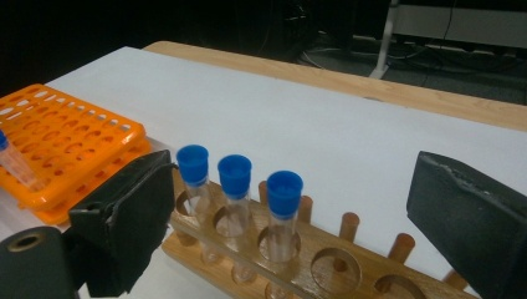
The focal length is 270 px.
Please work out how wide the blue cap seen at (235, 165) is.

1.4cm

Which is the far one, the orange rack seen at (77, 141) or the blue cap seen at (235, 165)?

The orange rack

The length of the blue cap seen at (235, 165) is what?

2.2cm

